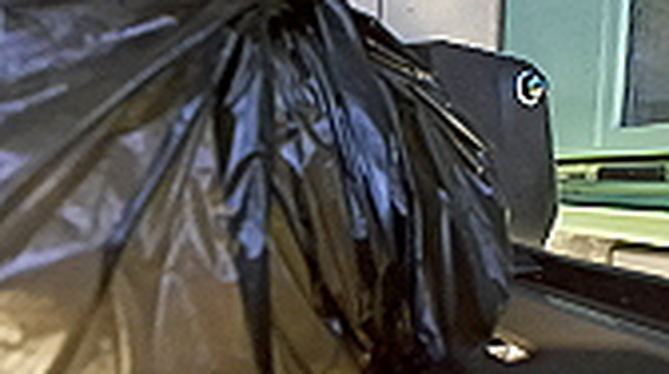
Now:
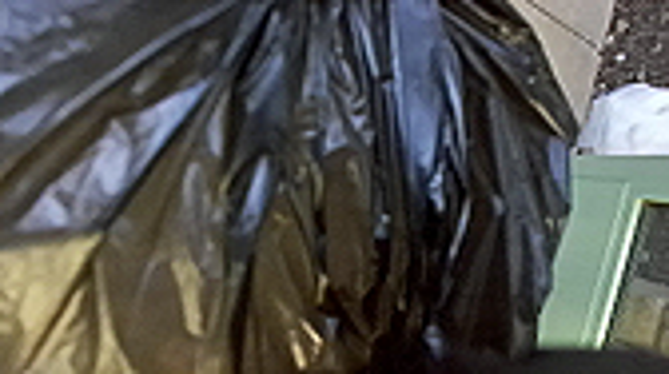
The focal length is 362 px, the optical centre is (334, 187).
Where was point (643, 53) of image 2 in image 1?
out of view
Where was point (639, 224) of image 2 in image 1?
out of view
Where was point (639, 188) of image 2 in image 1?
out of view
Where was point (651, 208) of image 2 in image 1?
out of view
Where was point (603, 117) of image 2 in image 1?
out of view
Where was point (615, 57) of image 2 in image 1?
out of view
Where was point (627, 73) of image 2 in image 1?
out of view
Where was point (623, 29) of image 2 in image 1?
out of view
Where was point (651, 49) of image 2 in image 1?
out of view
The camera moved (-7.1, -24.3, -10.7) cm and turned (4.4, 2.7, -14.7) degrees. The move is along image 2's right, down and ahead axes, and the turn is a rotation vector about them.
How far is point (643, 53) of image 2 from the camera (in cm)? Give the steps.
Same point in image 1: out of view, so can't triangulate
Depth ~ 127.6 cm
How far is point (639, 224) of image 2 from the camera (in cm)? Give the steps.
Same point in image 1: out of view, so can't triangulate
Depth ~ 79.8 cm
